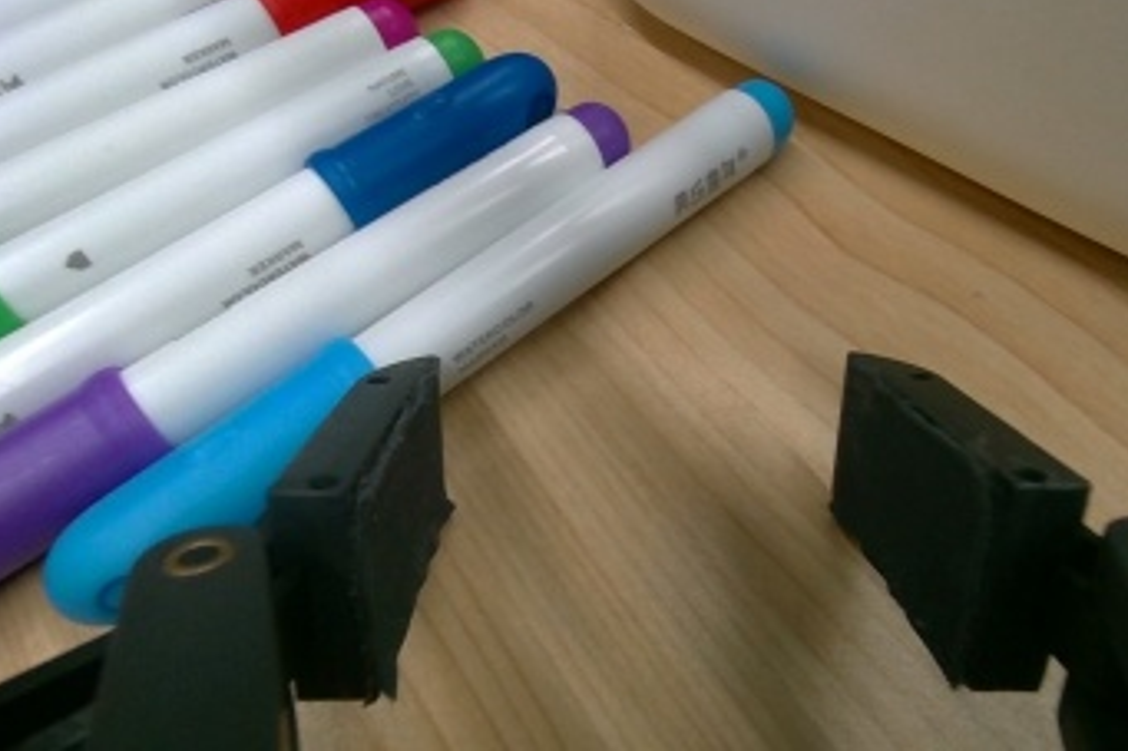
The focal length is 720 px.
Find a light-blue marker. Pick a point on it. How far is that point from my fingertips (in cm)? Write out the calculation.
Where the fingertips would meet: at (638, 396), depth ≈ 11.2 cm
Light-blue marker: at (544, 246), depth ≈ 11.0 cm
Forward = object depth − fingertip depth = 11.0 − 11.2 = -0.2 cm
Right of the fingertips ≈ -1.4 cm
Down from the fingertips ≈ -2.3 cm
Total distance = √(forward² + right² + down²) = √((-0.2)² + (-1.4)² + (-2.3)²) = 2.7 cm
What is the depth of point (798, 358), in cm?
11.9
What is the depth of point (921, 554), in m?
0.07
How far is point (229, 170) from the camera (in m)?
0.12
